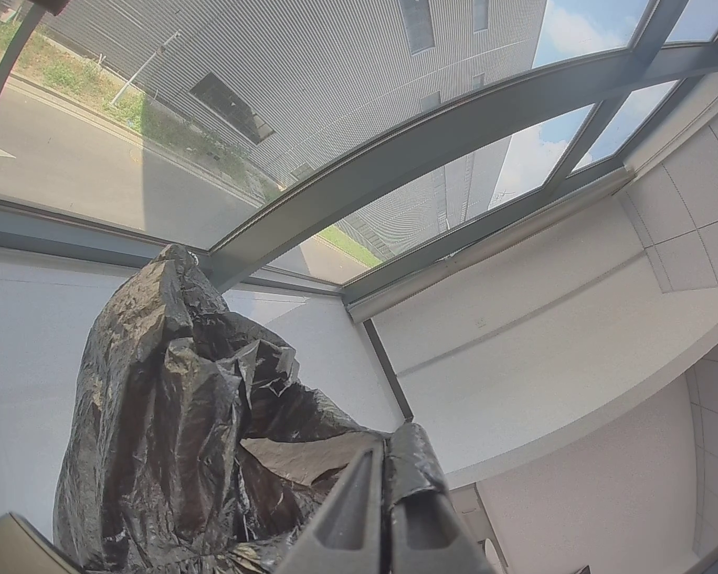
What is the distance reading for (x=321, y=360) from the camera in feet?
5.366

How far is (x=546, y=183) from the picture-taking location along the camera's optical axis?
6.255 feet

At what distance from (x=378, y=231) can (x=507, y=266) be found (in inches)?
57.13

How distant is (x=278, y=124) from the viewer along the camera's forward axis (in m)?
0.671

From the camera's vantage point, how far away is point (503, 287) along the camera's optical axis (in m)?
2.348

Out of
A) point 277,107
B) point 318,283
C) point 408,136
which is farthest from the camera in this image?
point 318,283

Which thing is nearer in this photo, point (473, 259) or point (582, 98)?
point (582, 98)

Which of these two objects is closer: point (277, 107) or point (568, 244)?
point (277, 107)

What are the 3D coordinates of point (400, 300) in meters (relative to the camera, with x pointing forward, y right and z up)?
(2.400, 0.368, -0.117)

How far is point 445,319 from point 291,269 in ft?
5.138

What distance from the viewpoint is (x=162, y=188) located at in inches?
26.17

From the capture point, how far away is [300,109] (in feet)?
2.144

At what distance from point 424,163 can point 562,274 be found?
7.224 ft

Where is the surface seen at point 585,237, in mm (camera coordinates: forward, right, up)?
(2121, 2212, 518)

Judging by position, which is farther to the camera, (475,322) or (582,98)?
(475,322)

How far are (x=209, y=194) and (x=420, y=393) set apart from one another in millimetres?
2424

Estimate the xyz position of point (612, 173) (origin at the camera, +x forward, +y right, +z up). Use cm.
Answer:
(168.8, 218.9, 104.4)

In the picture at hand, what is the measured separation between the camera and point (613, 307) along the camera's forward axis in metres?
1.965

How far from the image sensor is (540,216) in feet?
6.430

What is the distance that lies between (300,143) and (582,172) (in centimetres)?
243.5

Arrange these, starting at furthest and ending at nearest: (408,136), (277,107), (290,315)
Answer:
1. (290,315)
2. (408,136)
3. (277,107)

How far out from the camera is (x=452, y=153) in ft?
2.654

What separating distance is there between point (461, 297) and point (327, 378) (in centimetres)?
153.5
